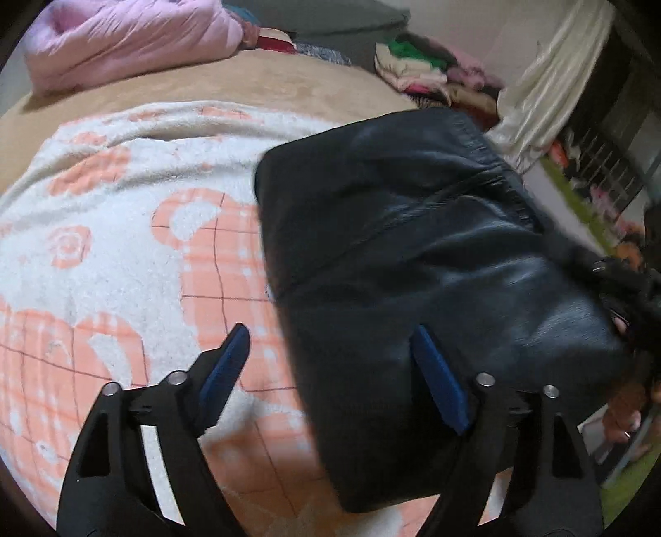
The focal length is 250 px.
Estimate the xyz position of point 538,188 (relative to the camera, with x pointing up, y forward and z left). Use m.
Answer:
(0.533, 1.313, -1.487)

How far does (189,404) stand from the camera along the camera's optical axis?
0.060 metres

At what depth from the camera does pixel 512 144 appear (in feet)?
4.181

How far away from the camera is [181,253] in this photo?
0.215 meters

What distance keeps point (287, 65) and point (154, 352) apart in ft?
3.699

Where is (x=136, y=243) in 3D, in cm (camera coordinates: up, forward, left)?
(2.0, 19.9, 19.2)

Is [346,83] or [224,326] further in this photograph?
[346,83]

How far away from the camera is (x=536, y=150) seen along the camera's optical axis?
4.081ft

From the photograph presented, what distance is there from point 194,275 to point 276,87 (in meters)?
0.636

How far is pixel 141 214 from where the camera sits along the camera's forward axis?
8.58 inches

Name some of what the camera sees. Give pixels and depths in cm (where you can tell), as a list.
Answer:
- tan bedcover [247, 83]: 55.5 cm
- garment [413, 256]
- pale curtain [537, 83]
- pink quilt [123, 41]

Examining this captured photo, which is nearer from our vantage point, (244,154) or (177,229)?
(177,229)

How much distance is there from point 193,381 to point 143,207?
24.7cm

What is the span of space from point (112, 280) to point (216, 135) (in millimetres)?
273

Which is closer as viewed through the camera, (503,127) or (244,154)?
(244,154)

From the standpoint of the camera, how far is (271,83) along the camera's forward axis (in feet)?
1.994

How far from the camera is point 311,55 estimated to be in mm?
1173

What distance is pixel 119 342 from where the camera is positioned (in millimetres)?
145
